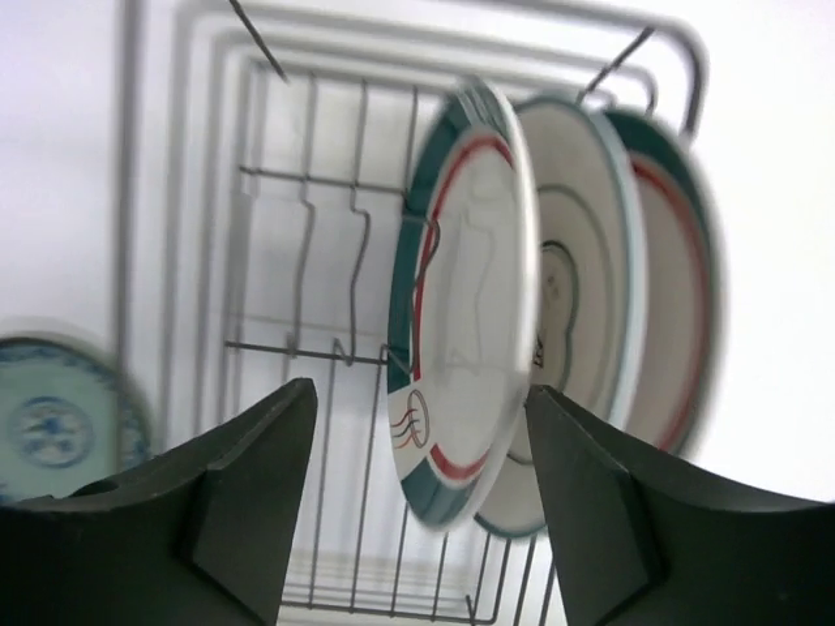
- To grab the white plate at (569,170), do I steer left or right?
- Right
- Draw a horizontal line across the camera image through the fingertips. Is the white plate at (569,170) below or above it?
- Above
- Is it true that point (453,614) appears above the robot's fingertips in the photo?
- No
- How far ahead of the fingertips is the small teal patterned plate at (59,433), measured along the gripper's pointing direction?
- Approximately 9.4 centimetres
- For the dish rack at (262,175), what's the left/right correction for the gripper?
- Left by 10.1 centimetres
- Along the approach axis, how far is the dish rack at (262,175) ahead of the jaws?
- Approximately 20.5 centimetres
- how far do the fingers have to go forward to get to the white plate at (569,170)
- Approximately 9.2 centimetres
